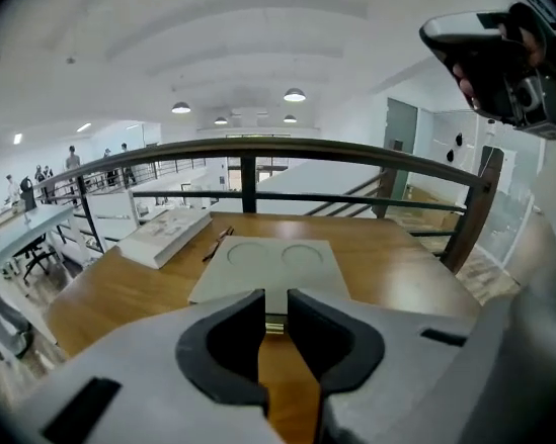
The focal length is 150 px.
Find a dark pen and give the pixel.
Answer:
(217, 245)

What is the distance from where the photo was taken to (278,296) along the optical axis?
0.21 meters

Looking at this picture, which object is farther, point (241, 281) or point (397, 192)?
point (397, 192)

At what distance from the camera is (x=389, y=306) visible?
23.1cm

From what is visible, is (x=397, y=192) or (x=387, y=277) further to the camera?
(x=397, y=192)

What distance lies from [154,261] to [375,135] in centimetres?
387.1

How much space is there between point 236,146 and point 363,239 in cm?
56.3

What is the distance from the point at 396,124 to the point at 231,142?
3.90m

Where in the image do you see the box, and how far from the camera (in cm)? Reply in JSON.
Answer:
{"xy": [265, 267], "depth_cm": 27.1}

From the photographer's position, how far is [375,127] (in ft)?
8.55

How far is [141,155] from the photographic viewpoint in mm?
557

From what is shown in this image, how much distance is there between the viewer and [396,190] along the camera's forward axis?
10.453ft

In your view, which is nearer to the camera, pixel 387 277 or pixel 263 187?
pixel 387 277

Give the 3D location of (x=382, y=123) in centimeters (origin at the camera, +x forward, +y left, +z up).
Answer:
(255.2, -223.9, 208.9)

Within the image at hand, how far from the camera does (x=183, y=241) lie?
0.39m

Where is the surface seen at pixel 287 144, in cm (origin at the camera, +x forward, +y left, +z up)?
(54.0, -3.5, 29.6)

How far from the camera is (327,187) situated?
6.983 feet

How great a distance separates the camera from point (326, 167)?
6.620 feet

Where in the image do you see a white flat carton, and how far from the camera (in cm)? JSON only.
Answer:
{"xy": [164, 235], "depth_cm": 36.6}

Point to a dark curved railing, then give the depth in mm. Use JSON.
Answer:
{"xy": [355, 157], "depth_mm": 544}

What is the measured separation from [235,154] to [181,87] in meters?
5.95
